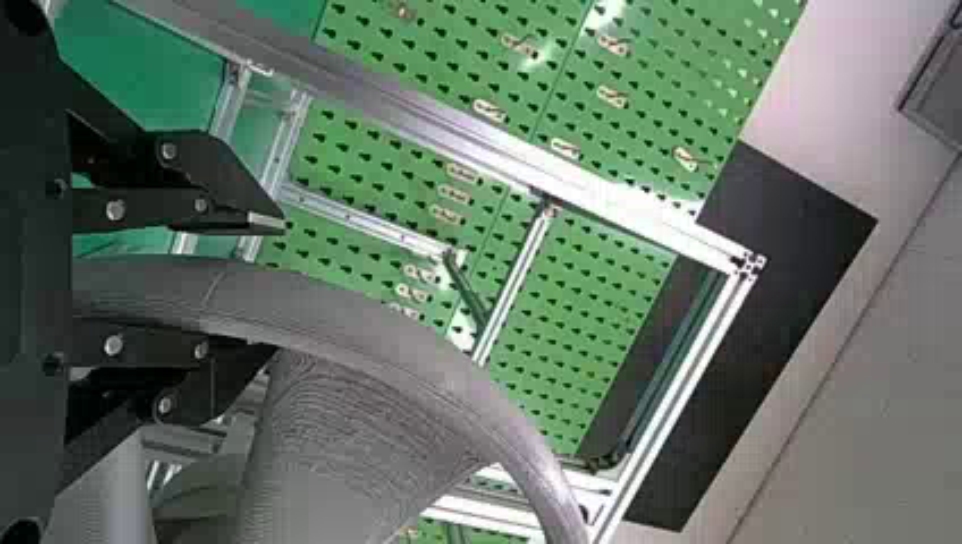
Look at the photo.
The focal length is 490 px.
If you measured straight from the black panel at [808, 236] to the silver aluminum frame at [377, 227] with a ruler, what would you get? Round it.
49 in.
